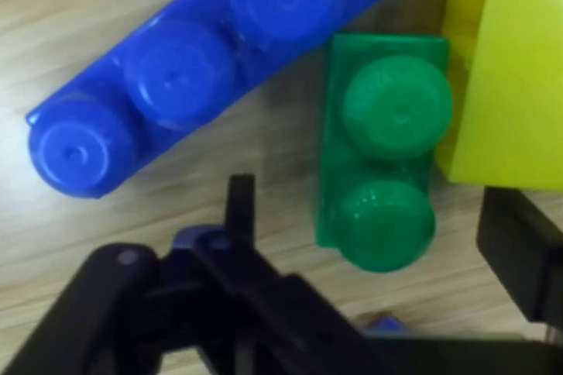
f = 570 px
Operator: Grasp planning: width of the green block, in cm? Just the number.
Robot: 3.0
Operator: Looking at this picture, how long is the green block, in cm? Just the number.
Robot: 6.2
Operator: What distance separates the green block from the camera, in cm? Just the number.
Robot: 13.4
